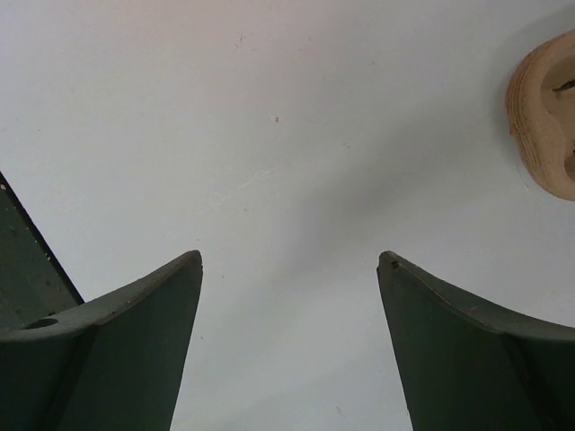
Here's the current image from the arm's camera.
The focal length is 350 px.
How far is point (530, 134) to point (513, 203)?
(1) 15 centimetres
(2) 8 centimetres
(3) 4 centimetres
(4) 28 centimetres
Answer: (2) 8 centimetres
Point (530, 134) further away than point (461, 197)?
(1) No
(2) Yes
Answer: (1) No
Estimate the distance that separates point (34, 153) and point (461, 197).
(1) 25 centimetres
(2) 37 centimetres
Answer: (2) 37 centimetres
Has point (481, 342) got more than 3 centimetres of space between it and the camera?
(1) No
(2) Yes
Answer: (2) Yes
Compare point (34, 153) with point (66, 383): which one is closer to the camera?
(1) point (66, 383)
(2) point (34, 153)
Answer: (1) point (66, 383)
